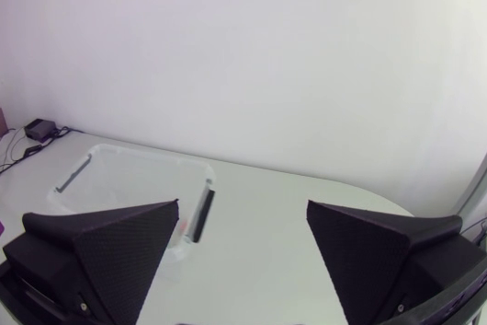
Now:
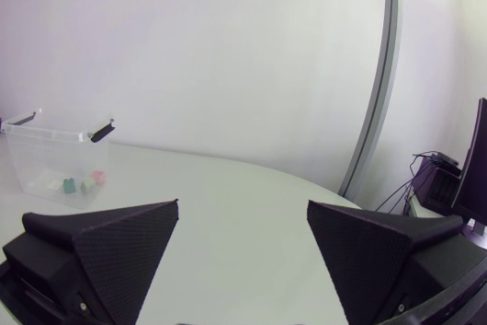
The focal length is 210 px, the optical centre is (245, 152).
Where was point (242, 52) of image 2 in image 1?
[368, 62]
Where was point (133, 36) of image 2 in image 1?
[217, 30]
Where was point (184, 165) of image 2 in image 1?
[290, 200]
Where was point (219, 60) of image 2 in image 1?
[339, 70]
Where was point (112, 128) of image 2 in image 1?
[213, 198]
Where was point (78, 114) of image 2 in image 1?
[151, 125]
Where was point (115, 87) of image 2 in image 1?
[198, 97]
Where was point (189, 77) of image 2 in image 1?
[301, 90]
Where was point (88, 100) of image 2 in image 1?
[163, 111]
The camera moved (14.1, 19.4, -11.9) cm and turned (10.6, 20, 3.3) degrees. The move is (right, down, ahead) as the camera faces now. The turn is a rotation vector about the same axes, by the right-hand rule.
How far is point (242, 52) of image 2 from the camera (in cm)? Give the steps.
Match in image 1: (368, 62)
Lens distortion: too large to triangulate
Estimated depth ≈ 67.1 cm
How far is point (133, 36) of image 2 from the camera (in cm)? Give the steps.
Match in image 1: (217, 30)
Lens distortion: too large to triangulate
Estimated depth ≈ 57.5 cm
